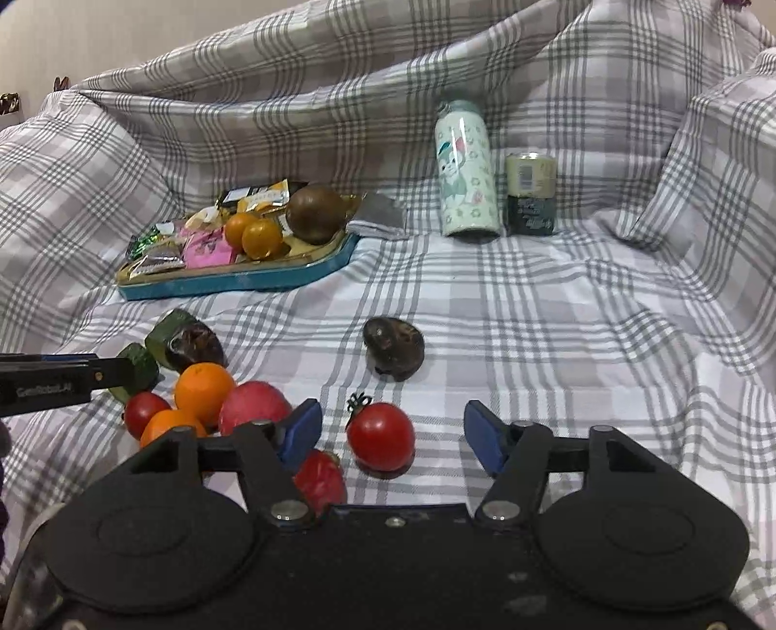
From the camera's perspective, is 'to the left of the red fruit located at (254, 399)' a wrong description of where the dark wrinkled fruit located at (394, 342) is?
Yes.

To stop the red fruit located at (254, 399) from being pushed sideways into the dark wrinkled fruit located at (394, 342), which side of the red fruit located at (254, 399) should a stopper go on, right or left, as the camera sees it?
Right.

